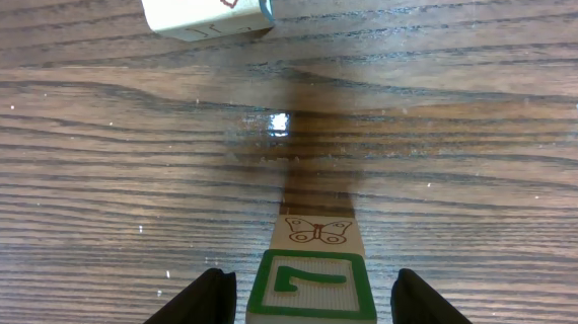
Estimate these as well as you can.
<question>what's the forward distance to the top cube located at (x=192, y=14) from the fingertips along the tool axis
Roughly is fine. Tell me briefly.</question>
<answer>Looks like 1 in.</answer>
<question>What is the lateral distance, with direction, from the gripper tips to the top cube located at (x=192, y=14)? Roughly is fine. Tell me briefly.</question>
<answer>Approximately 1 in to the left.</answer>
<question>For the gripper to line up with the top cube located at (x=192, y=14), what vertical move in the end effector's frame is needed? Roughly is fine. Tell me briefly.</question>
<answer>Should be 3 in up.</answer>
